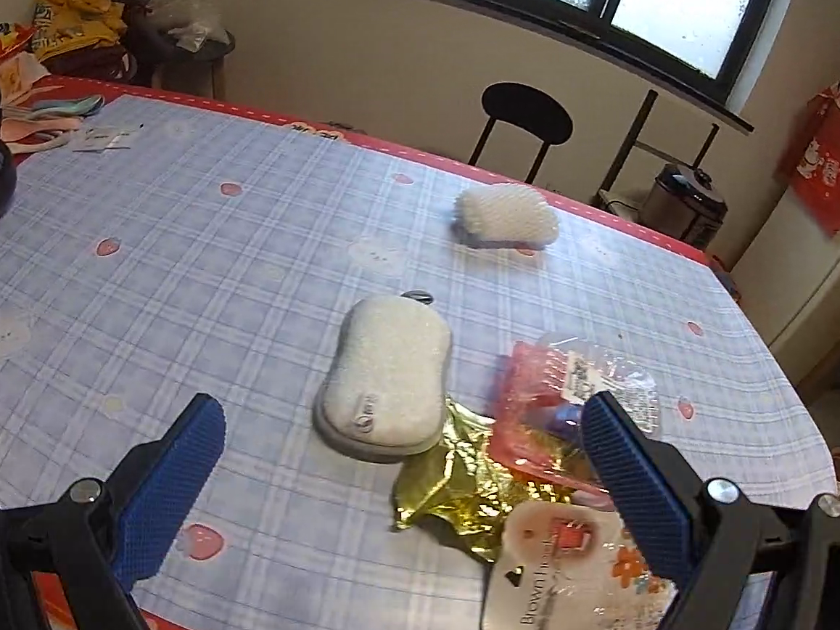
### If a sonar at the camera pinged, whose echo would come back first, the gold foil wrapper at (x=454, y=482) or the white sponge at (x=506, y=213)?
The gold foil wrapper.

### Suppose a leash fixed at the camera lets a toy go as far as the white sponge at most. Could the toy get to the gold foil wrapper?
Yes.

### Suppose the photo is turned upside down. Does the gold foil wrapper end up nearer the top than the white sponge?
Yes.

